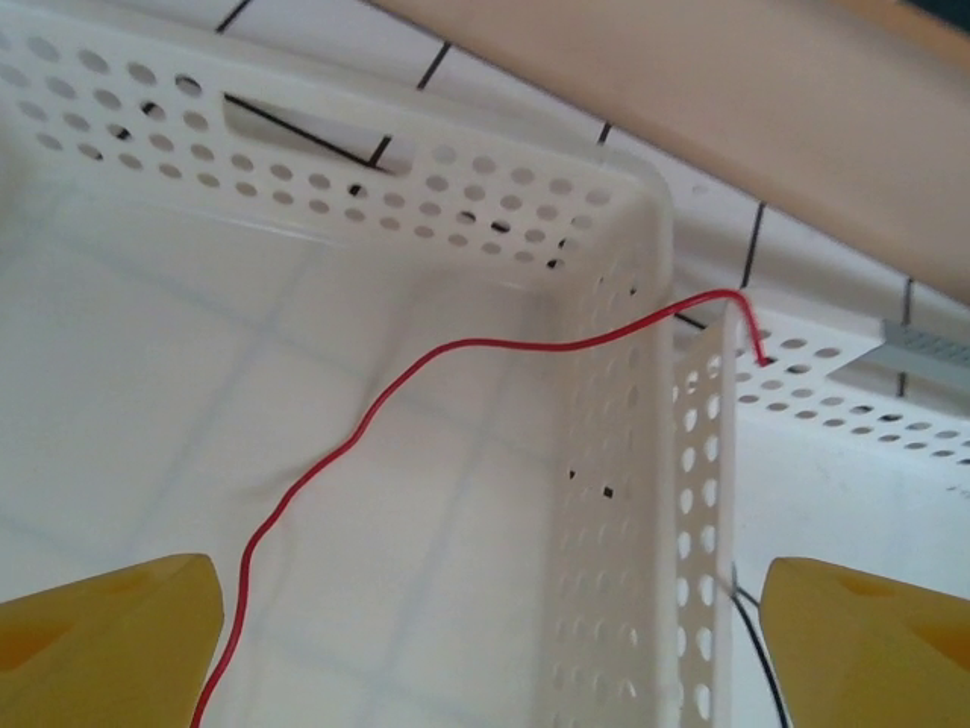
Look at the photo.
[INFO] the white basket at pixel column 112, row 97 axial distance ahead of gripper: 16.9 cm
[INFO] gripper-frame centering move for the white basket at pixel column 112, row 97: left 13.8 cm and up 6.4 cm
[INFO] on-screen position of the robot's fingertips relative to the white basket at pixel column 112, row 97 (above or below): below
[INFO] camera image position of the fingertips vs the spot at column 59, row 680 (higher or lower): higher
